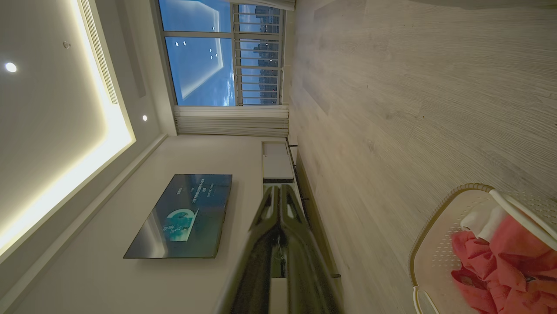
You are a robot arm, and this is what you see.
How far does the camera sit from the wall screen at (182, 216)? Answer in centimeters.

About 213.6 cm

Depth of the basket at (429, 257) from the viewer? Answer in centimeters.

About 49.1 cm

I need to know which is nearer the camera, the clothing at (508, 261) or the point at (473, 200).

The clothing at (508, 261)

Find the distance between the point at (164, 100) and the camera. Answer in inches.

About 158.0 in

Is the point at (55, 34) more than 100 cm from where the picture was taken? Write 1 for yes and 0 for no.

1

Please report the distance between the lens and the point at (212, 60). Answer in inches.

About 163.1 in

